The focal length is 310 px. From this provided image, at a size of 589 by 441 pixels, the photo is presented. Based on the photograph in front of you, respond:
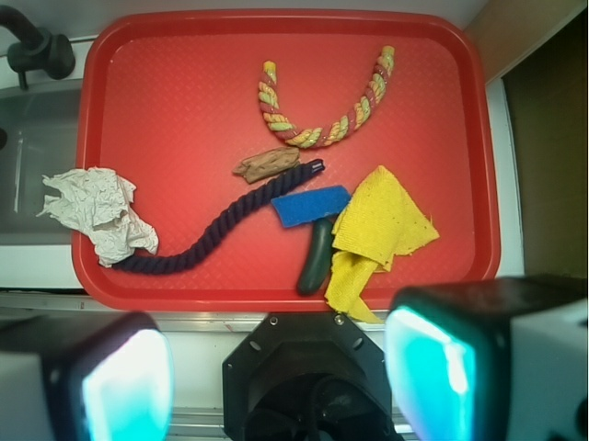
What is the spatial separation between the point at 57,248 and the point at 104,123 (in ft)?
0.442

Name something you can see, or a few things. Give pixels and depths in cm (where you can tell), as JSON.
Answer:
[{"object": "yellow cloth", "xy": [377, 230], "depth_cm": 26.2}, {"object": "crumpled paper towel", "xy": [97, 213], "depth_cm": 26.3}, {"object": "red tray", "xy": [175, 92], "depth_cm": 30.5}, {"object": "multicoloured twisted rope", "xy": [323, 137]}, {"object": "blue sponge", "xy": [311, 205], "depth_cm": 27.6}, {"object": "wood chip", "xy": [267, 164], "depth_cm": 28.6}]

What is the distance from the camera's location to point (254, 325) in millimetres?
284

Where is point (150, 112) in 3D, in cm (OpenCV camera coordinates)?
(-13.2, -11.5, 30.3)

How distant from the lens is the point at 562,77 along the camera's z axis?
237 millimetres

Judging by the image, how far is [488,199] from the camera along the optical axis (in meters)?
0.287

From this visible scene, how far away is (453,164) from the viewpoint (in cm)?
30.0

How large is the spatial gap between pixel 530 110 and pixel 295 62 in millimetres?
244

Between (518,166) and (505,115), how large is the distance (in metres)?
0.058

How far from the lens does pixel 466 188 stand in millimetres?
298

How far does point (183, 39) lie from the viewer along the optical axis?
1.019 ft

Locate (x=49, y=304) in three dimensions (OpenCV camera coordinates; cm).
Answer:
(-22.9, 7.9, 28.6)

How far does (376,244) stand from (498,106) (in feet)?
0.713

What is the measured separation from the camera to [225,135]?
30.1cm

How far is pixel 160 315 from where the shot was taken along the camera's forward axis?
11.18 inches
